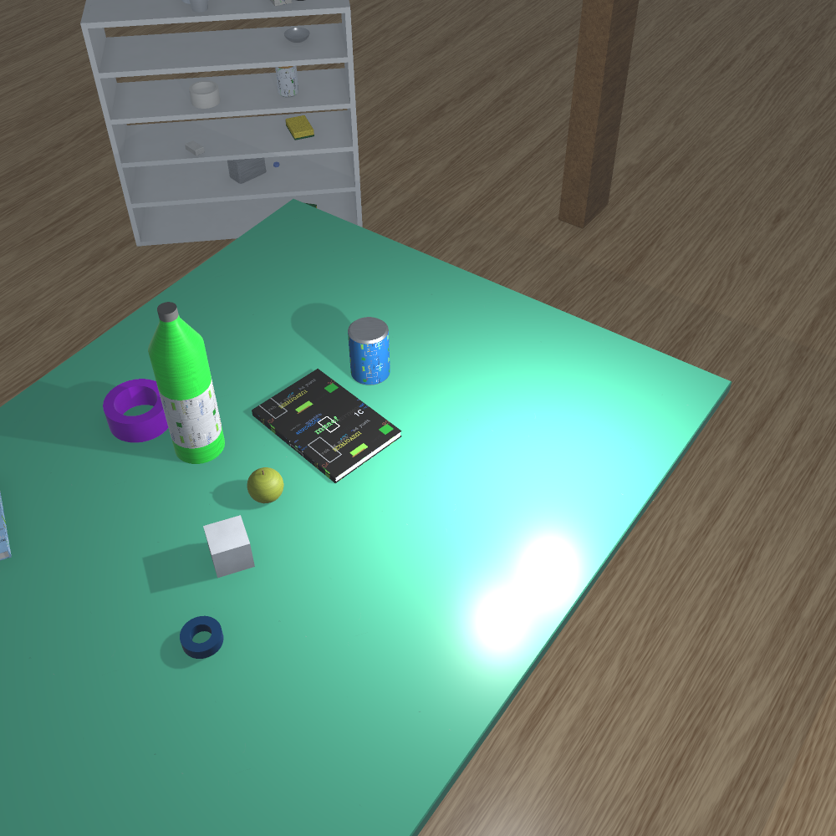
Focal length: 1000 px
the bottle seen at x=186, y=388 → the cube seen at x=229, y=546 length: 27 centimeters
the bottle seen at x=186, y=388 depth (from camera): 160 centimeters
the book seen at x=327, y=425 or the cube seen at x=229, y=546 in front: the cube
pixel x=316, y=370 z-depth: 187 centimeters
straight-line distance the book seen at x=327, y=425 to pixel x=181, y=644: 48 centimeters
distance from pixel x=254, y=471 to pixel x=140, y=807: 55 centimeters
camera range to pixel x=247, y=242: 218 centimeters
